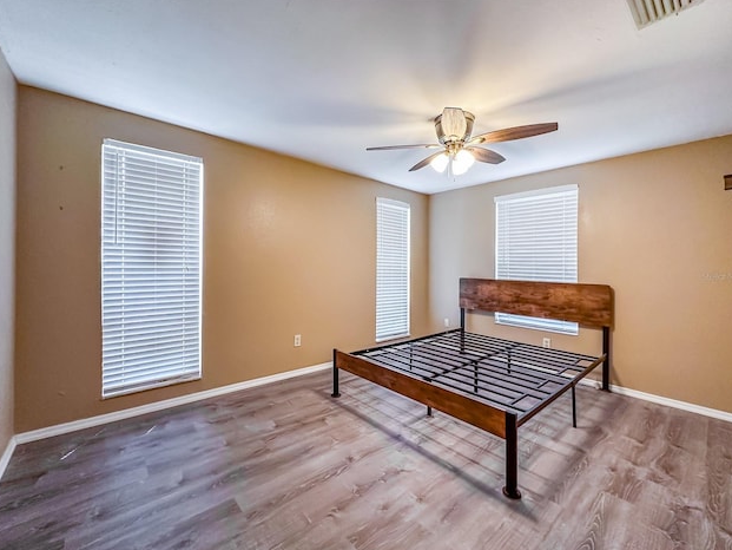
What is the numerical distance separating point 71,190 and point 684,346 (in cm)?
515

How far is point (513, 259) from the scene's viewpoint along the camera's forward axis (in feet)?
13.2

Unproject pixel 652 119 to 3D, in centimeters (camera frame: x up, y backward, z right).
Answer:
(117, -239, 217)

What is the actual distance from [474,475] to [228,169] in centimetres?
316

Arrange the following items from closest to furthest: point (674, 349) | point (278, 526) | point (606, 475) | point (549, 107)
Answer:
point (278, 526)
point (606, 475)
point (549, 107)
point (674, 349)

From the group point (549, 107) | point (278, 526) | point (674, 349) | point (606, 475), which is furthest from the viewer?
point (674, 349)

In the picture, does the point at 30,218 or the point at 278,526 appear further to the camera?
the point at 30,218

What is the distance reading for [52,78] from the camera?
207cm

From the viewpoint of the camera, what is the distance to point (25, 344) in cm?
216

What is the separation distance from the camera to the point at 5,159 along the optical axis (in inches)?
75.2

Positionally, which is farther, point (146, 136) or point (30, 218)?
point (146, 136)

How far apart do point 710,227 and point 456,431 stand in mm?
2775

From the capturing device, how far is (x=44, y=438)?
221 cm

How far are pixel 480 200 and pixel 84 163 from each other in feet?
13.5

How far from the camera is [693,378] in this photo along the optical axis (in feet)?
9.03

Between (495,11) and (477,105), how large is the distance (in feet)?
2.70

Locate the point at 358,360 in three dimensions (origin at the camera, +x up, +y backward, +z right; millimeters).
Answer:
(-760, -2820, -61)

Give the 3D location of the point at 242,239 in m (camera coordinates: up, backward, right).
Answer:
(0.35, -3.14, -1.22)

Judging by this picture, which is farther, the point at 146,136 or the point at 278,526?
the point at 146,136

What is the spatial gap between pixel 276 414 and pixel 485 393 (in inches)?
69.9

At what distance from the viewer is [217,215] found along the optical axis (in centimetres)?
297

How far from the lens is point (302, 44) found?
1.69 metres

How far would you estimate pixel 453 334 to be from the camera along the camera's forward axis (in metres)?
4.04
